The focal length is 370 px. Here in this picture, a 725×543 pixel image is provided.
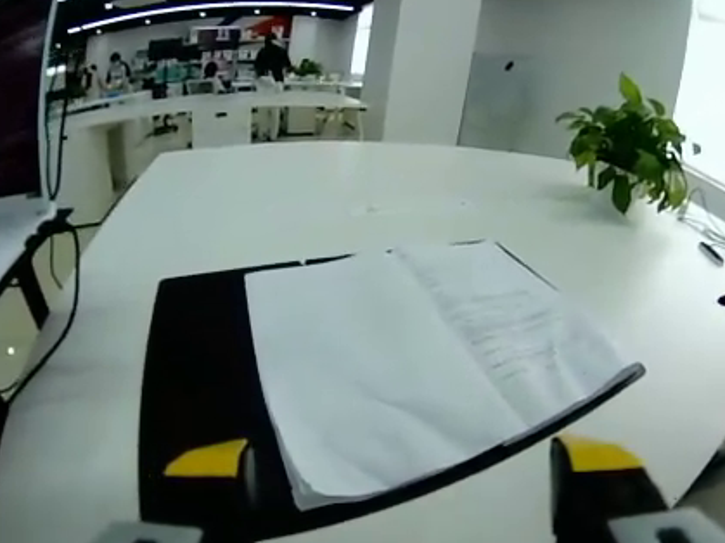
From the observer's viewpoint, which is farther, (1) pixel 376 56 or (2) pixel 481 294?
(1) pixel 376 56

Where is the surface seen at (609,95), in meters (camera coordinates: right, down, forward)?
(1.831, -1.367, 2.057)

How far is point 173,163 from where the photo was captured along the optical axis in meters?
0.850

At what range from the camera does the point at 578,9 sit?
2.104 m

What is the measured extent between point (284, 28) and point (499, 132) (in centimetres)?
515.8

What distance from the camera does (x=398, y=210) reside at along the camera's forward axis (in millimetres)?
636

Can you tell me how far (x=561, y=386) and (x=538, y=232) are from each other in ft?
1.332

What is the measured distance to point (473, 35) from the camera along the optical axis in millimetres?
2532

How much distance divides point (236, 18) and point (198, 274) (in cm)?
736.6

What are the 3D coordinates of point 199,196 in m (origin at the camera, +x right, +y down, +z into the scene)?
(-0.316, -0.144, 0.645)

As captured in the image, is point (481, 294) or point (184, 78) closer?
point (481, 294)

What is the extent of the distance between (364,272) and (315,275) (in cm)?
5.8

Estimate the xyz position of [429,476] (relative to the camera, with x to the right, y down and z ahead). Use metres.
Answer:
(0.044, 0.144, 0.224)

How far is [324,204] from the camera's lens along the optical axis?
63.0 centimetres

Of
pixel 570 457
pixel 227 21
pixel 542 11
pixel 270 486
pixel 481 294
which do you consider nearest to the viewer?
pixel 570 457

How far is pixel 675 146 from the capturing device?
2.114 feet

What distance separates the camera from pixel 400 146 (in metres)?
1.125

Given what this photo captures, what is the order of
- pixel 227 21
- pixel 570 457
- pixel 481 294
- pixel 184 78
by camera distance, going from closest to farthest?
pixel 570 457 → pixel 481 294 → pixel 184 78 → pixel 227 21

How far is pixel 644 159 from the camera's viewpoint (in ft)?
2.036

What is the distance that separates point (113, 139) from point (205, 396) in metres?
3.198

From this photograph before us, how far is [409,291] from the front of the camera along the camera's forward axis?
40.5 cm

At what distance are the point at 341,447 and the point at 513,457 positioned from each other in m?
0.131

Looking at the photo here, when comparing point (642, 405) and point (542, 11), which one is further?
point (542, 11)
